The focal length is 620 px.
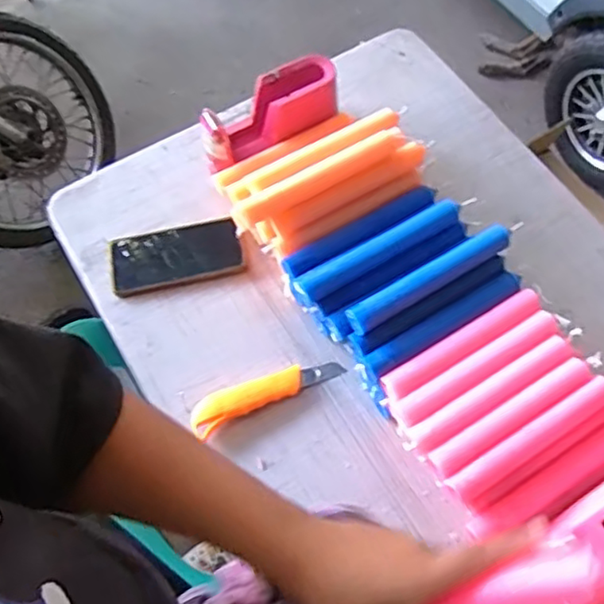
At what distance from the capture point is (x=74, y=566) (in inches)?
11.52

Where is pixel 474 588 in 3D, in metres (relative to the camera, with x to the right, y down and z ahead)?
(0.099, 0.163, 0.350)

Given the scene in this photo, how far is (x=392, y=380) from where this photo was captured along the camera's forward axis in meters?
0.621

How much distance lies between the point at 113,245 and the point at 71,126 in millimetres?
958

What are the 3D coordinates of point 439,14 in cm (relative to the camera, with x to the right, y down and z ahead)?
(42.3, -87.8, 188.2)

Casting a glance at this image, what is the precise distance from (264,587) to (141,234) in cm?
47.5

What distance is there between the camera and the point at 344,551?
1.222 feet

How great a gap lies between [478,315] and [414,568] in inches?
13.71

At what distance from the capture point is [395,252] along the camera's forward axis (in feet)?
2.187

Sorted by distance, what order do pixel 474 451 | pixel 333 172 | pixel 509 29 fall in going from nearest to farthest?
pixel 474 451, pixel 333 172, pixel 509 29

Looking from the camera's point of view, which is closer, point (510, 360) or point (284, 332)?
point (510, 360)

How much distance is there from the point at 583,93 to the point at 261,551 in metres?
1.508

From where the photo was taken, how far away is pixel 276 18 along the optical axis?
1920mm

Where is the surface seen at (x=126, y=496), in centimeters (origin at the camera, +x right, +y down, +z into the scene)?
(-10.3, 11.5, 37.4)

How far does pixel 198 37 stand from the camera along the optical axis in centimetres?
189.8

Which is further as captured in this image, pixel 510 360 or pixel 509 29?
pixel 509 29

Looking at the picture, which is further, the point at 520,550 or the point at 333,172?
the point at 333,172

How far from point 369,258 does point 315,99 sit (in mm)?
238

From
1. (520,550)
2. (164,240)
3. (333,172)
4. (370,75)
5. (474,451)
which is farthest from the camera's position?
(370,75)

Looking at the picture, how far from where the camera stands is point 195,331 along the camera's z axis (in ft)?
2.403

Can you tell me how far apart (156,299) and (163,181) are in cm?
16.7

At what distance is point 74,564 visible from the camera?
294 millimetres

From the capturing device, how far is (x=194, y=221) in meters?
0.783
